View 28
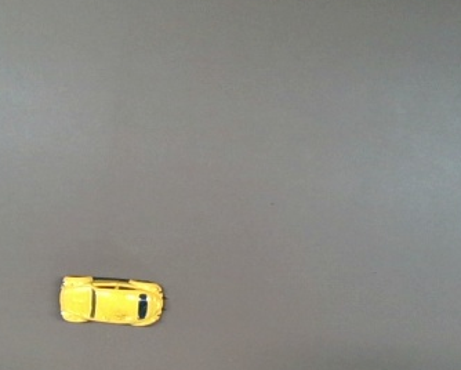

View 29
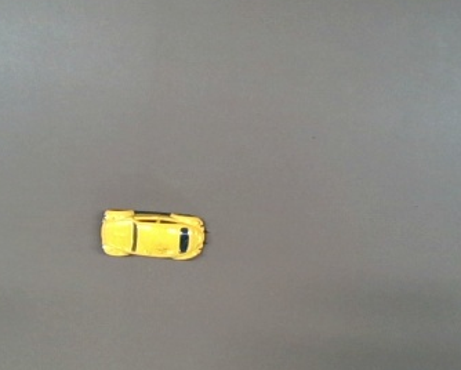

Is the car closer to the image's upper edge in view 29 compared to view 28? yes
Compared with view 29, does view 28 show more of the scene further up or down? up
